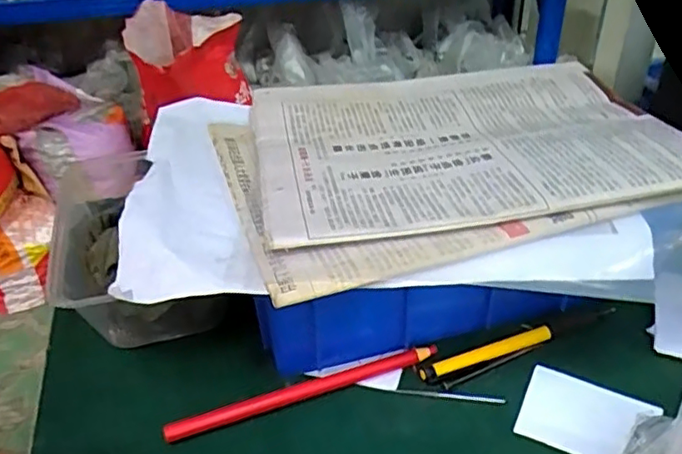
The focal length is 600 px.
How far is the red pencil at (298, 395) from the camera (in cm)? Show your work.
Edges: (162, 436), (437, 348)
Actual size parallel to the image plane ≈ 16.7 cm
Apparent size = √((437 - 162)² + (436 - 348)²) = 289 px
Depth = focal length × actual size / apparent size = 600 × 16.7 / 289 = 34.7 cm
